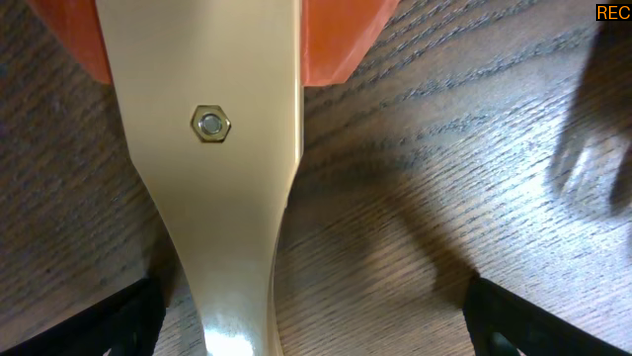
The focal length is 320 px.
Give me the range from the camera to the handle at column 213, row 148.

64 mm.

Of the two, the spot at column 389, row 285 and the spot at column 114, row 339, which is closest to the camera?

The spot at column 114, row 339.

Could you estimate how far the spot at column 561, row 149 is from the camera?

80 mm.

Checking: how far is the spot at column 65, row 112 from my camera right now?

78 mm.

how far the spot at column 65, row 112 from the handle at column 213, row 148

44 mm.

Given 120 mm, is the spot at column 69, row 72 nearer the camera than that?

Yes.

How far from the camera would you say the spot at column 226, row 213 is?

70 mm.

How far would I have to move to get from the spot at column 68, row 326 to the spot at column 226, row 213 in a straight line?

39 mm.

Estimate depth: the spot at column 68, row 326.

64 mm.

